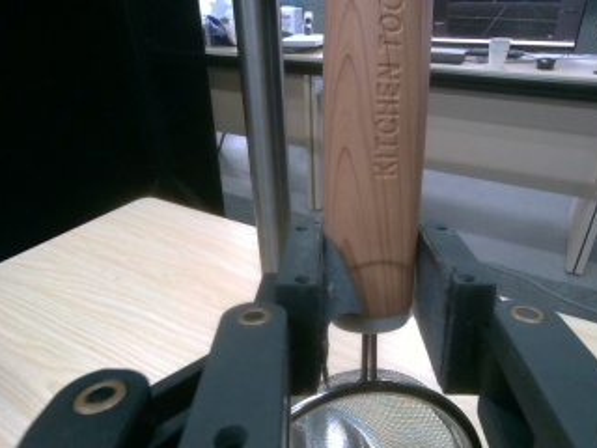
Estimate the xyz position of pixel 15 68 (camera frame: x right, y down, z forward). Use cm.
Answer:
(-77.7, -43.1, 117.9)

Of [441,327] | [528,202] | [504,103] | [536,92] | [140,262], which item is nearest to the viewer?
[441,327]

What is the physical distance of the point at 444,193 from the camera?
94.37 inches

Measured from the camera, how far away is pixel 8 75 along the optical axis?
1169 mm

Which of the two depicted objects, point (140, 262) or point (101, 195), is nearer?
point (140, 262)

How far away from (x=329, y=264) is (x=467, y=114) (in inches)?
64.76

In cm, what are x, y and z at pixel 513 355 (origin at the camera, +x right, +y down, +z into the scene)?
(3.4, 2.0, 6.0)

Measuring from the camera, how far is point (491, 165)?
1.587m

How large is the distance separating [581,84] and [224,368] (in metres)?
1.331

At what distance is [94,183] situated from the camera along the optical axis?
1440 mm

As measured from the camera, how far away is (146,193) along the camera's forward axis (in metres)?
1.614

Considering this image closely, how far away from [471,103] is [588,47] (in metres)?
0.704

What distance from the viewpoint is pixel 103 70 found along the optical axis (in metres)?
1.383

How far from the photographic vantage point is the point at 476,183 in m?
2.494

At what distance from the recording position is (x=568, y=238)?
75.76 inches

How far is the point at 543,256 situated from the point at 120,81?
6.275 feet

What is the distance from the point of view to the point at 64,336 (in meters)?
0.479

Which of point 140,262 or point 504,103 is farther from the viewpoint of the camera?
point 504,103

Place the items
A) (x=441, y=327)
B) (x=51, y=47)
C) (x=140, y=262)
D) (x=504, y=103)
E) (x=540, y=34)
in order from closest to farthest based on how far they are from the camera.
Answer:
1. (x=441, y=327)
2. (x=140, y=262)
3. (x=51, y=47)
4. (x=504, y=103)
5. (x=540, y=34)

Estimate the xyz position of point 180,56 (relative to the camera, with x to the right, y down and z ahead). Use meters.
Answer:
(-0.414, -0.590, 1.463)

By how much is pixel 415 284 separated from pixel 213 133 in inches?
63.24

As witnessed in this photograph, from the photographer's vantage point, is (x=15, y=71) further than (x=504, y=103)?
No

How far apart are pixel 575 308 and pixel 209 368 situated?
1.865 metres
